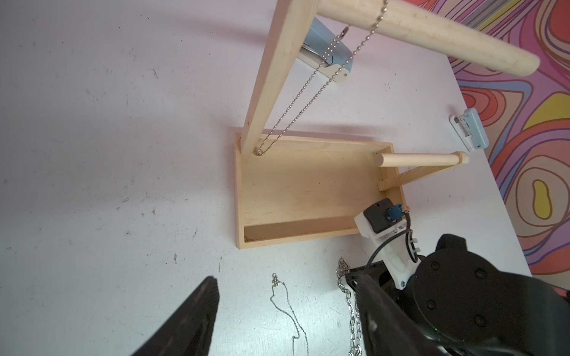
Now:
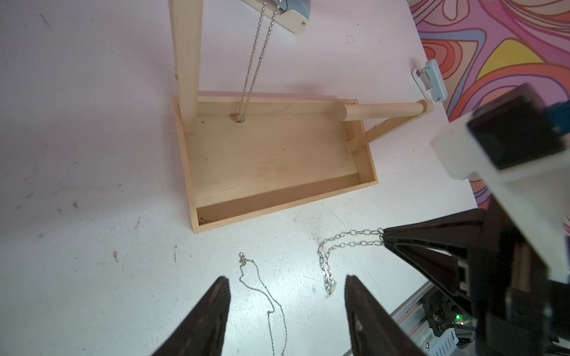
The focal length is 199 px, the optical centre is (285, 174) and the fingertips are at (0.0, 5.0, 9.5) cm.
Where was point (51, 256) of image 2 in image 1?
[132, 250]
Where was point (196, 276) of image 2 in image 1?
[234, 288]
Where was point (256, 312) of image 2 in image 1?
[283, 334]
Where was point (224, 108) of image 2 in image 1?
[273, 144]
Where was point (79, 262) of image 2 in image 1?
[149, 258]
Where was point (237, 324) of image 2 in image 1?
[265, 343]
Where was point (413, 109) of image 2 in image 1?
[448, 160]
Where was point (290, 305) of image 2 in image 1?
[315, 334]
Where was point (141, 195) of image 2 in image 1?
[200, 210]
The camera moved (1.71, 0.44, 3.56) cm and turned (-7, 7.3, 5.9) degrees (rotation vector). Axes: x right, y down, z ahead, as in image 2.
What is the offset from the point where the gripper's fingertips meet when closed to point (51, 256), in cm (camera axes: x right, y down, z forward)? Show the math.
Match in image 1: (132, 250)
Lens distortion: small
Without the rotation = (132, 250) rotated by (7, -7.3, -5.9) degrees = (104, 247)
Shift in x = 104 − 51 = 53 px
Pixels from centre = 104 − 285 = -181 px
Depth = (focal length × move right − pixels from centre × move ahead) / shift = (199 × 1.71 − (-181) × 3.56) / 53 = (340.29 − (-644.36)) / 53 = 984.65 / 53 = 18.6 cm
Right of the camera ≈ -22.0 cm
Down from the camera ≈ 7.2 cm
Offset = (right, down, depth) − fingertips = (-22.0, 7.2, 18.6) − (0.0, 5.0, 9.5) = (-22.0, 2.2, 9.1) cm
Between the fingers? no
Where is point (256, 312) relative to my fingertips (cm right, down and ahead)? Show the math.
Match in image 1: (283, 334)
Lens distortion: small, but non-square pixels can throw off triangulation
Depth by eye ≈ 26.1 cm
Right of the camera ≈ -3.8 cm
Down from the camera ≈ 16.9 cm
Offset = (right, down, depth) − fingertips = (-3.8, 16.9, 26.1) − (0.0, 5.0, 9.5) = (-3.8, 11.9, 16.6) cm
Between the fingers? no
